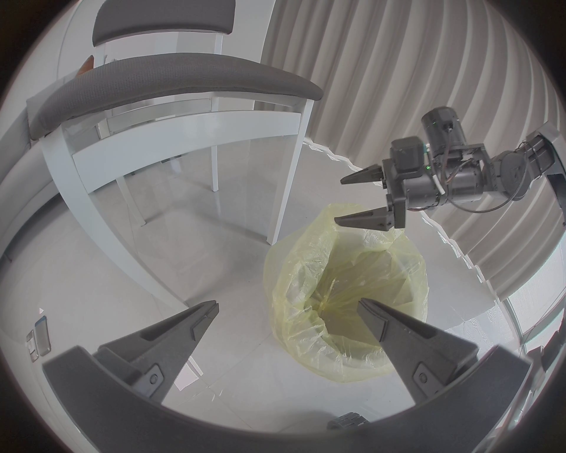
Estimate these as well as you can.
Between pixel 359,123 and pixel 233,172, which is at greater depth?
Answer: pixel 359,123
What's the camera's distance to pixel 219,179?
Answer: 718 mm
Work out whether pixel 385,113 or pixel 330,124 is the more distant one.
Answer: pixel 330,124
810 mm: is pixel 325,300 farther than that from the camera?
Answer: no
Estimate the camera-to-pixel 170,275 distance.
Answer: 371 mm
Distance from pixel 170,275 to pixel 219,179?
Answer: 517 mm
